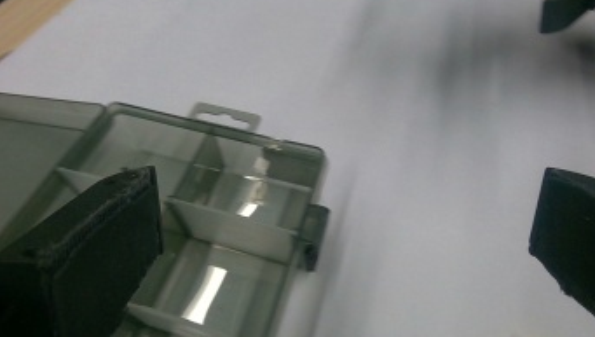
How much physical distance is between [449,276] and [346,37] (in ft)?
0.69

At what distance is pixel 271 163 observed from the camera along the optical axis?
21.7 centimetres

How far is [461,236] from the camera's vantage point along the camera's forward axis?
215 millimetres

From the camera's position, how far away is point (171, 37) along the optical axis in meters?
0.32

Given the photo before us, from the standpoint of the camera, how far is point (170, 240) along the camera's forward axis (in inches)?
8.18

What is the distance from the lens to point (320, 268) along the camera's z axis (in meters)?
0.21

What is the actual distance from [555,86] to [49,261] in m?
0.34

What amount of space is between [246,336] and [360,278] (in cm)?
6.4

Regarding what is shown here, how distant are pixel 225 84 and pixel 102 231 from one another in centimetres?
23.7

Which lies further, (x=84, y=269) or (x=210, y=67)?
(x=210, y=67)

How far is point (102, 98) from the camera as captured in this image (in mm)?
284

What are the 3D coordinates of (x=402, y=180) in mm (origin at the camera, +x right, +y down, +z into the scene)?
(66, 8, 237)

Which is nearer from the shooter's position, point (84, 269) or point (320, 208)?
point (84, 269)

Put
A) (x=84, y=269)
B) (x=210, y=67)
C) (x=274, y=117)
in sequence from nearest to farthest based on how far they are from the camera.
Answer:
(x=84, y=269) → (x=274, y=117) → (x=210, y=67)

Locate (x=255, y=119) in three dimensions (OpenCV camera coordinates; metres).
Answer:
(-0.024, -0.029, 0.222)

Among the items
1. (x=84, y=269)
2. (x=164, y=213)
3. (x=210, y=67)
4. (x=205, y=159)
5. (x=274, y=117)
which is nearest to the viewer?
(x=84, y=269)

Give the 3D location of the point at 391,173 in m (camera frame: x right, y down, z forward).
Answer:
(0.060, 0.003, 0.240)

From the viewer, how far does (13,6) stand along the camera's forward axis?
0.40m

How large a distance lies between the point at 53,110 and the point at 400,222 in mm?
231

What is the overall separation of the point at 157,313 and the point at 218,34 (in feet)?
0.80

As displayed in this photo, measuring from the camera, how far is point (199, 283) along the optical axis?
202 mm

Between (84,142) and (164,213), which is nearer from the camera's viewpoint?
(164,213)

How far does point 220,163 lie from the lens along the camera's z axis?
0.23 metres
